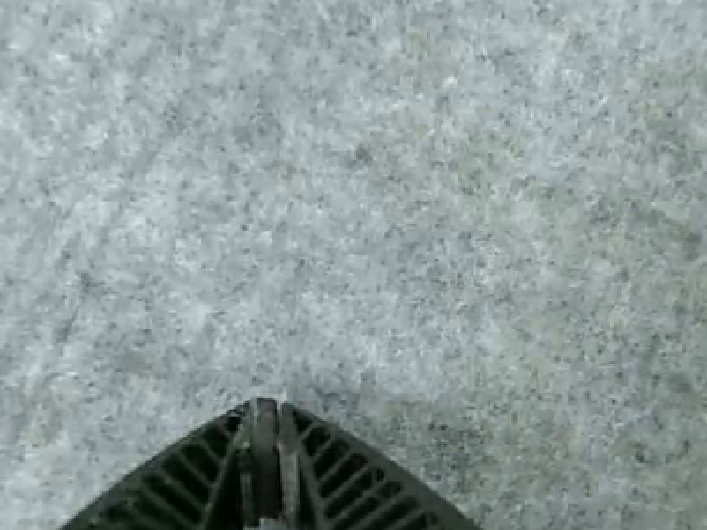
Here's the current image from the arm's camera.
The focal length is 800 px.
Prompt: The point at (22, 286) — depth?
(A) 78.3 cm
(B) 43.6 cm
(C) 24.3 cm
(D) 13.5 cm
Response: (D) 13.5 cm

Prompt: Quick one: depth of the point at (491, 404)?
(A) 25.3 cm
(B) 13.9 cm
Response: (B) 13.9 cm

Prompt: For the log: distance between the point at (623, 289) and the point at (25, 71)?
(A) 11.2 cm
(B) 5.3 cm
Response: (A) 11.2 cm

Prompt: How far from the camera would you say the point at (404, 259) is?
(A) 14.0 cm
(B) 9.7 cm
Response: (A) 14.0 cm

Prompt: Tell me how far into the scene the point at (25, 71) sits, measured from the camera.
(A) 14.0 cm
(B) 6.6 cm
Response: (A) 14.0 cm

Prompt: How far into the scene is the point at (670, 71), counting from the camera?
(A) 3.2 cm
(B) 6.9 cm
(C) 15.0 cm
Response: (C) 15.0 cm

Prompt: How far from the camera would you say the point at (487, 511) is?
(A) 26.5 cm
(B) 13.7 cm
Response: (B) 13.7 cm

